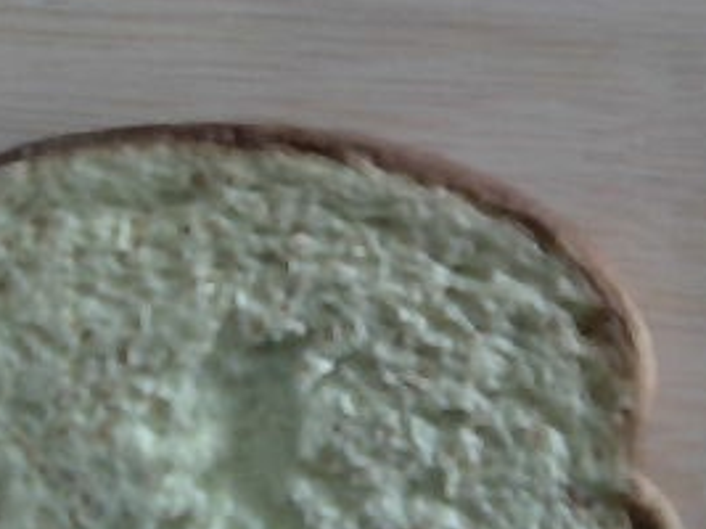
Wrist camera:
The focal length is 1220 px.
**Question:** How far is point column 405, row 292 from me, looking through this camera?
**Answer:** 15.3 centimeters.

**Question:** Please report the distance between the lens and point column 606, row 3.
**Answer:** 15.9 centimeters.

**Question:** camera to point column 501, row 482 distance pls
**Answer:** 15.5 centimeters.

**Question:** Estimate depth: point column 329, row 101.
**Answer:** 16.8 centimeters.

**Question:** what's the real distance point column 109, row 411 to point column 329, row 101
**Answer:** 5.0 centimeters.

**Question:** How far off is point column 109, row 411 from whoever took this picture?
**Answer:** 16.0 centimeters.

